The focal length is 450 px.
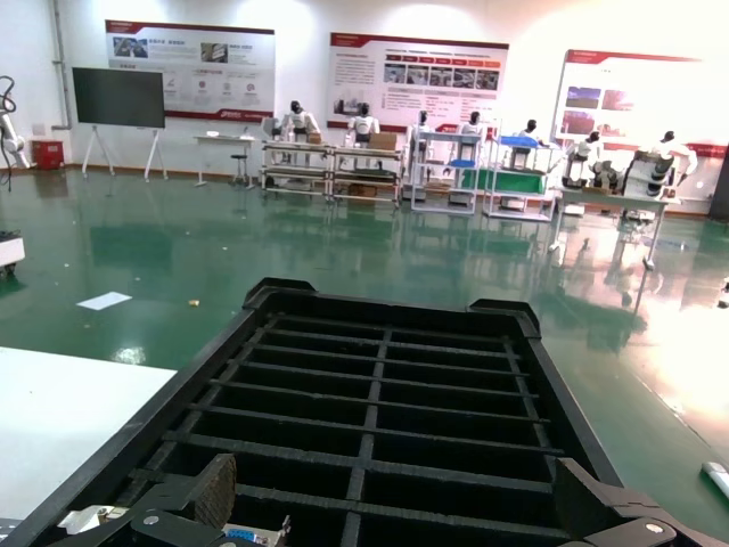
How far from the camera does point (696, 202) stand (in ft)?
18.753

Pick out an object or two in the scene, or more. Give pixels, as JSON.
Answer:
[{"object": "blue port", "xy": [245, 533]}]

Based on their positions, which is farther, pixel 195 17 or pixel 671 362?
pixel 195 17

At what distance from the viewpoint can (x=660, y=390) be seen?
223.1 cm

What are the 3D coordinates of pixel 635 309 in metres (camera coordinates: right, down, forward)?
(1.960, 0.241, 3.236)

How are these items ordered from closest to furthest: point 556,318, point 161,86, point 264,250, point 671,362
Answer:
point 671,362, point 556,318, point 264,250, point 161,86

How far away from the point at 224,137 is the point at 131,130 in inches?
55.79

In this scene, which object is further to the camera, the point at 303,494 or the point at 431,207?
the point at 431,207

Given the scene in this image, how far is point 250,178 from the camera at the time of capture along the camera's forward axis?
6.427 m

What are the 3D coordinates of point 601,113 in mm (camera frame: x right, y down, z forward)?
(2999, -2079, 5643)

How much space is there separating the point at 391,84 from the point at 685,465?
5.485 metres

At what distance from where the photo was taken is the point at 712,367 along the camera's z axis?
2.496 m

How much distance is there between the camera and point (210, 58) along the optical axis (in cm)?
617.1

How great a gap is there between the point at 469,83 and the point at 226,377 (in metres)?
6.212

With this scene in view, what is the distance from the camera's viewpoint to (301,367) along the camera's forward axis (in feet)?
1.545

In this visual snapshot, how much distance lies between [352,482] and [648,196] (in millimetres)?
4545

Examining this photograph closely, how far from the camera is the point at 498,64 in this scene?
5.733m

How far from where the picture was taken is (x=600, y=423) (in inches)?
76.19
